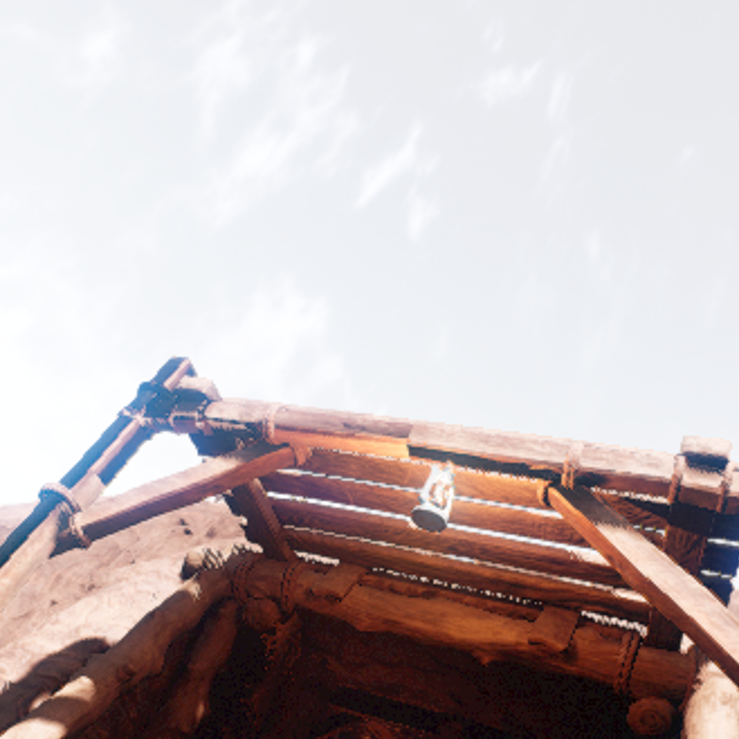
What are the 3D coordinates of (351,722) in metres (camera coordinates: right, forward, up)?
(-0.23, 8.76, -4.65)

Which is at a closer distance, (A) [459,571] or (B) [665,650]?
(B) [665,650]

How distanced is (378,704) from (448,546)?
346 centimetres

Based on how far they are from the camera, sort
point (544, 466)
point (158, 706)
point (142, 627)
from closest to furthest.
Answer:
point (544, 466) < point (142, 627) < point (158, 706)

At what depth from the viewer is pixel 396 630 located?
6406 mm

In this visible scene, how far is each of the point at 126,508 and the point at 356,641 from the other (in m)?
3.41

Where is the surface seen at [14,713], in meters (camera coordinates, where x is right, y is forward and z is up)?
(-2.79, 5.31, -2.72)

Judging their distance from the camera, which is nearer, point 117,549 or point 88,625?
point 88,625

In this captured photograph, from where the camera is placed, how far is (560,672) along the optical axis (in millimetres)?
5863

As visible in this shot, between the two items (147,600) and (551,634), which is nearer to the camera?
(551,634)

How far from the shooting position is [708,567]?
16.8 ft

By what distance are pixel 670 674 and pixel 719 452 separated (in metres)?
2.35

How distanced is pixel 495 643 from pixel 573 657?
68 cm

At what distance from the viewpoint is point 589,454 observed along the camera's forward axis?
14.9 ft

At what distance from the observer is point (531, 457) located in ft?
15.2

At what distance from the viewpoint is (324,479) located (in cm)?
624

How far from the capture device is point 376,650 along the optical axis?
7552 millimetres

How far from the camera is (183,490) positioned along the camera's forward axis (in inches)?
210

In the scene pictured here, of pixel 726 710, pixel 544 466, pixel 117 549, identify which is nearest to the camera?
pixel 544 466

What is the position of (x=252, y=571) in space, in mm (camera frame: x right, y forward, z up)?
(-1195, 7155, -2116)

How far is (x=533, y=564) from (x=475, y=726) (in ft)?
10.8

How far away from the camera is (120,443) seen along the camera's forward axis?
5.69 meters

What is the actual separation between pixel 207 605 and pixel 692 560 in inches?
177
